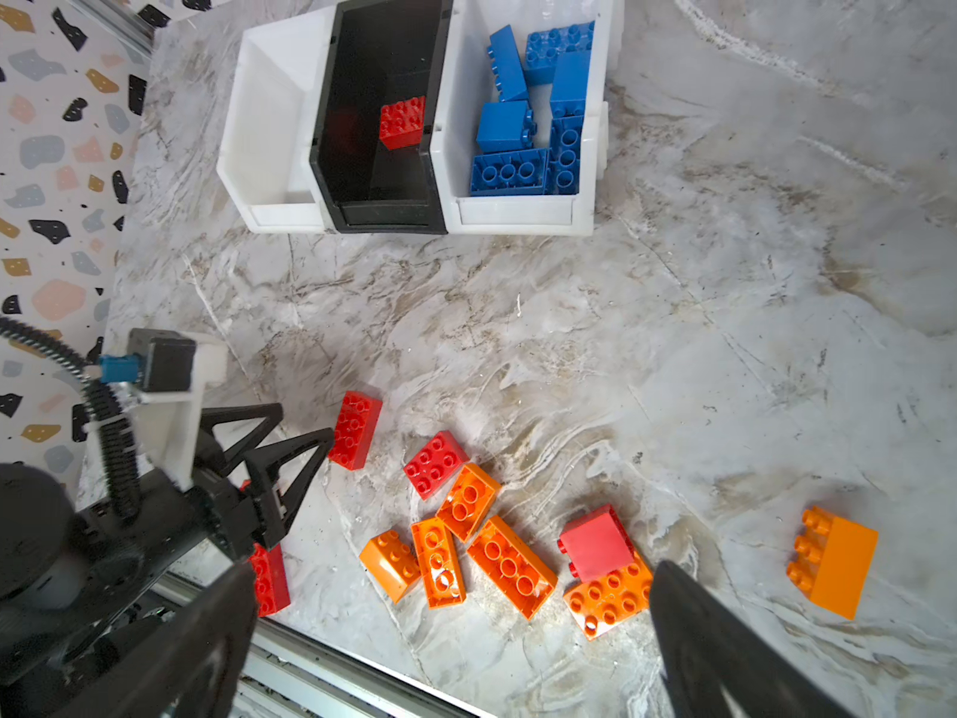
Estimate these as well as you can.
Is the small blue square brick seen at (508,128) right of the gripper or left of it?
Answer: right
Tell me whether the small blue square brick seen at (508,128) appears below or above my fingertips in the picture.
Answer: above
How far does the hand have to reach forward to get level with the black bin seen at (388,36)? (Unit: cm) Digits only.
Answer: 39.6
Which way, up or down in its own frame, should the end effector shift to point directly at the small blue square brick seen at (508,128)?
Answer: up
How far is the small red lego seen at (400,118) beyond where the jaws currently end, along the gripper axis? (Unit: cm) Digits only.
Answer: 38.1
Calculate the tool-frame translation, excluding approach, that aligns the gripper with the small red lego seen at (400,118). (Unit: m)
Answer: left by 0.047 / up by 0.104
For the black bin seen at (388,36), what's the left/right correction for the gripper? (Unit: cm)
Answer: left by 5.5
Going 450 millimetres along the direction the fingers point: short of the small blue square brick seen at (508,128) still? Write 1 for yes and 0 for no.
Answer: 0
